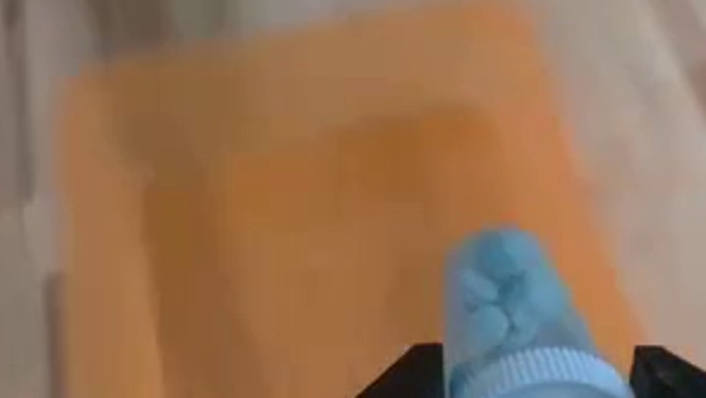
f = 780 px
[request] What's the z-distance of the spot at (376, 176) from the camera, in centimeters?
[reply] Roughly 36 centimeters.
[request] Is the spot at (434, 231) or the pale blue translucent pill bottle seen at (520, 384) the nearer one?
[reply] The pale blue translucent pill bottle seen at (520, 384) is closer.
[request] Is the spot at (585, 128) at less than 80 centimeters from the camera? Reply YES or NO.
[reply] YES
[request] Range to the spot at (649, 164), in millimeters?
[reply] 345 millimeters or so.
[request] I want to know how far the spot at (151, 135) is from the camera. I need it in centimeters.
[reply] About 36 centimeters.
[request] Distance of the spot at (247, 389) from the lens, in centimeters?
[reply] Maybe 32 centimeters.
